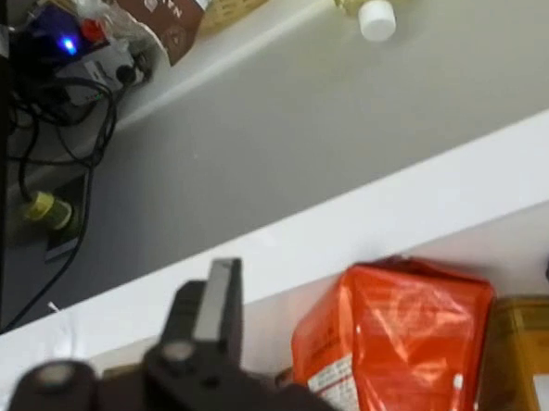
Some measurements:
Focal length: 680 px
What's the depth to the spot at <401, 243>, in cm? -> 30.1 cm
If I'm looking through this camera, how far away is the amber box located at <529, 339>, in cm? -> 32.7 cm
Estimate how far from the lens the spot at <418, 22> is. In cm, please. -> 65.3 cm
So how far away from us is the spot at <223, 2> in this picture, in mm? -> 783 mm
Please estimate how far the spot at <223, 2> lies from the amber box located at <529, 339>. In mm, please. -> 575 mm
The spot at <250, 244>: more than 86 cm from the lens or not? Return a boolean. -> False
